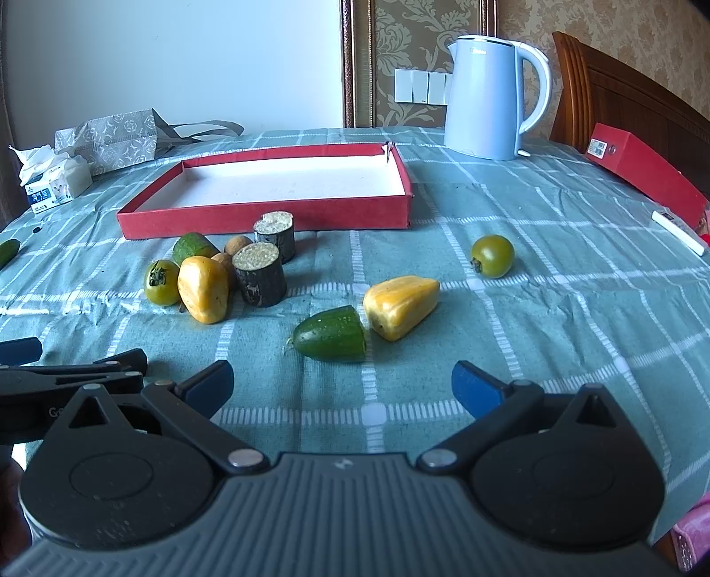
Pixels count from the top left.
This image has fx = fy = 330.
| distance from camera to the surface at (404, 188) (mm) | 330 |
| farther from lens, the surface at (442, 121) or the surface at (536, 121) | surface at (442, 121) |
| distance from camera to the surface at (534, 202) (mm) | 371 |
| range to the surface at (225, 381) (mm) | 116 |
